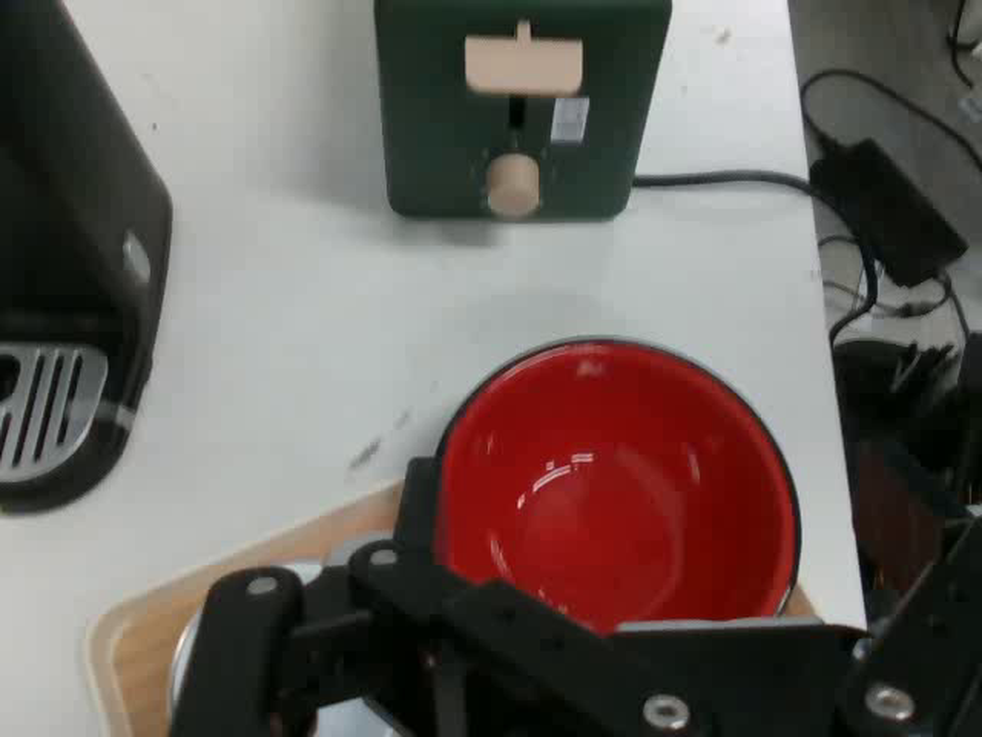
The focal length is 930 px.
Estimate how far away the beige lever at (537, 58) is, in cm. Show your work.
Physical size ≈ 4.8 cm
Opposite edges: (465, 58), (582, 58)
Apparent size = 582 - 465 = 117 px
Depth = focal length · physical size / apparent size = 930 · 4.8 / 117 = 38.2 cm
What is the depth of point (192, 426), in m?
0.46
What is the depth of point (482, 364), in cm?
48.1
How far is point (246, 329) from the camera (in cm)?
48.4
